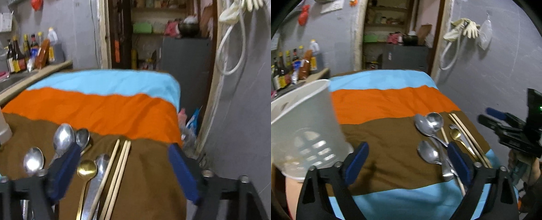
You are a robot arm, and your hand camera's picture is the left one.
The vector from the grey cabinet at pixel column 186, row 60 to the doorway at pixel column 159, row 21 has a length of 1.083 m.
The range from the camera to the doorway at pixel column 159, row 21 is 1.746 m.
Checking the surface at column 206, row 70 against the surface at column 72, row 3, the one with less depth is the surface at column 72, row 3.
